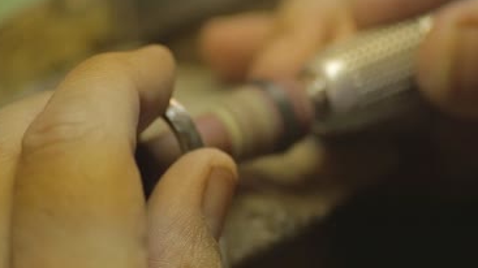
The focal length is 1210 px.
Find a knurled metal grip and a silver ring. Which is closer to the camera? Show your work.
Knurled metal grip: pixel (366, 77), depth ≈ 23.6 cm
Silver ring: pixel (182, 126), depth ≈ 20.0 cm
Depths: 20.0 < 23.6
Closer to the camera: silver ring
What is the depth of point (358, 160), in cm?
25.7
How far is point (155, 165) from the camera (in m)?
0.196
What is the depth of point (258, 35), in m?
0.284
